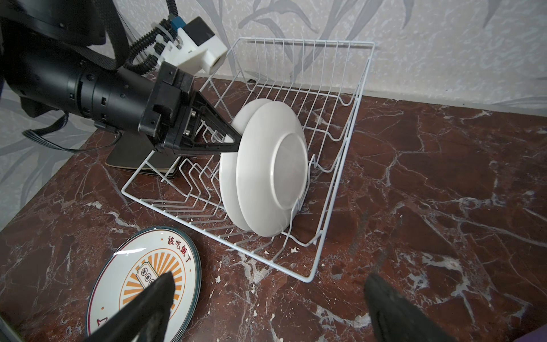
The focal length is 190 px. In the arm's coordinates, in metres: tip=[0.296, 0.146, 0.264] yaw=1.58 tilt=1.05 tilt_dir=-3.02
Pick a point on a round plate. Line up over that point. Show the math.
Round plate: pixel (272, 153)
Spot straight below the gripper: (295, 297)
Offset right in the image: about -0.009 m
Offset up in the image: about 0.154 m
Image right, in the arm's axes = (cos(yaw), sin(yaw)) = (cos(1.58), sin(1.58)) = (-0.009, 1.000)
Image up, in the arm's axes = (-sin(yaw), cos(yaw)) = (-1.000, -0.009)
Move = offset right * image right + offset up * image up = -0.009 * (-0.009, 1.000) + 0.154 * (-1.000, -0.009) = (-0.154, -0.010) m
Target = tip + move = (0.296, 0.146) + (-0.154, -0.010) = (0.142, 0.136) m
Distance to move = sqrt((-0.154)^2 + (-0.010)^2) = 0.154 m
Lined up before the move (within 0.02 m)? 0.154 >= 0.02, so no
